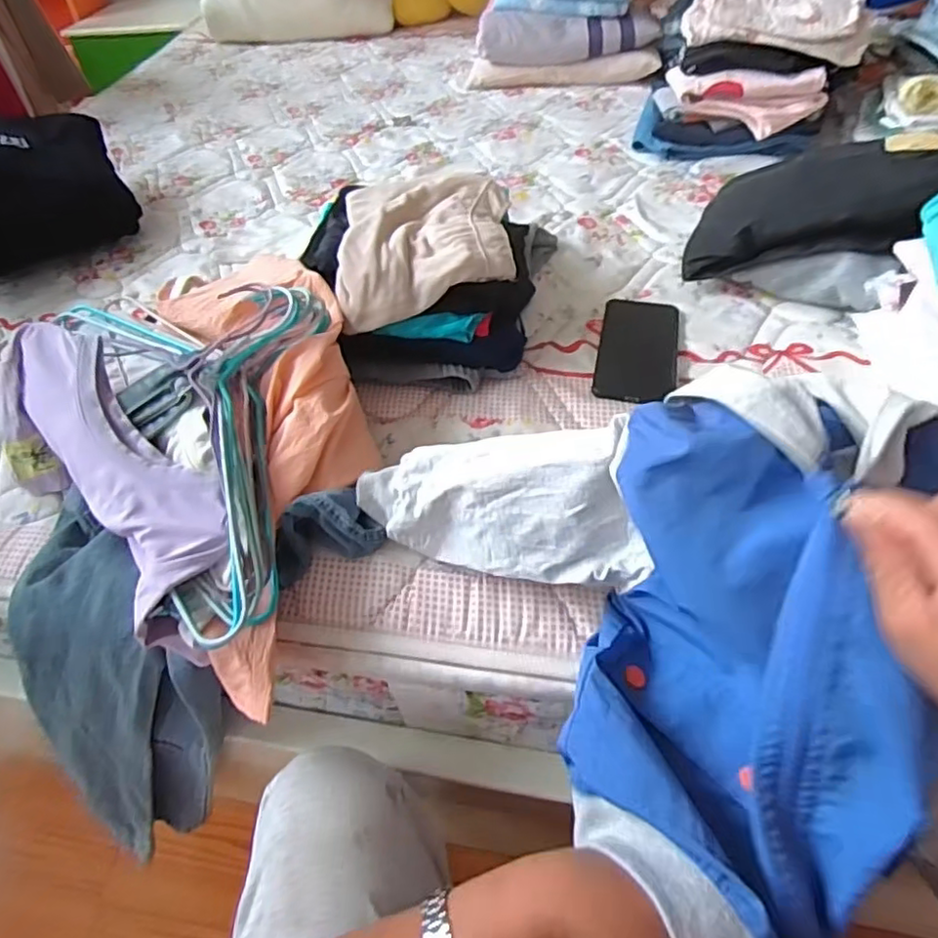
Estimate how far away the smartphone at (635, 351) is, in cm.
67.2
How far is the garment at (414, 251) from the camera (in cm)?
67.9
